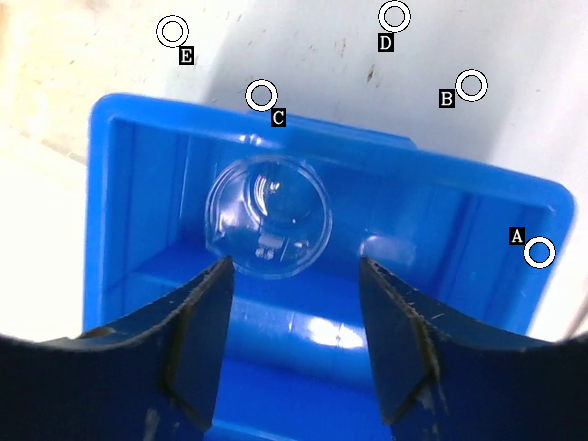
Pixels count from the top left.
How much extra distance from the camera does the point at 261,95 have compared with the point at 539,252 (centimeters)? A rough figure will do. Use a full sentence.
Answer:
Compared with the point at 539,252, the point at 261,95 is farther from the lens by 8 centimetres.
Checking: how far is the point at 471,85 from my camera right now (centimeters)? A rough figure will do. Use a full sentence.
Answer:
The distance from the camera to the point at 471,85 is 20 centimetres.
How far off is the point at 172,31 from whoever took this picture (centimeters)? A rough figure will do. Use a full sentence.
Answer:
The photo places the point at 172,31 at a depth of 22 centimetres.
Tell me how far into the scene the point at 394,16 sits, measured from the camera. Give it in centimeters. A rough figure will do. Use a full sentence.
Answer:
The camera depth at the point at 394,16 is 20 centimetres.
